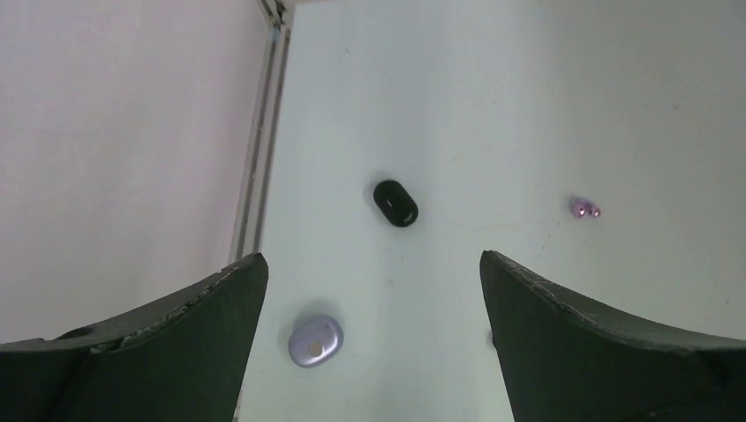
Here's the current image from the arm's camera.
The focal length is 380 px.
[request] From this vantage point, how far off is the lilac charging case @ (314, 345)?
[reply] 41.6 centimeters.
[request] Which direction, left or right, aligns the end effector with the lilac charging case @ (314, 345)?
[reply] Left.
